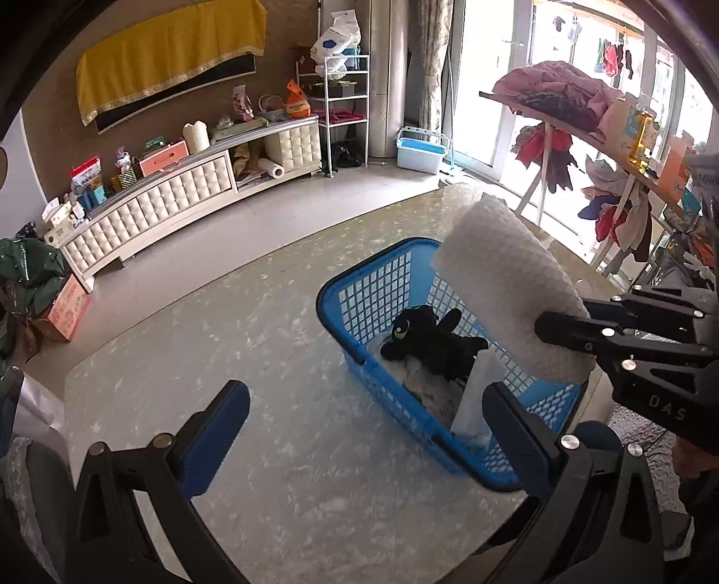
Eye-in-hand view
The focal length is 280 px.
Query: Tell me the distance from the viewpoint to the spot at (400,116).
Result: About 1589 millimeters
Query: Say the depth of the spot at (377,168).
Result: About 1741 millimeters
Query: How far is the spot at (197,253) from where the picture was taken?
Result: About 1146 millimeters
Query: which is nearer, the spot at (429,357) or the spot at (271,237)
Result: The spot at (429,357)
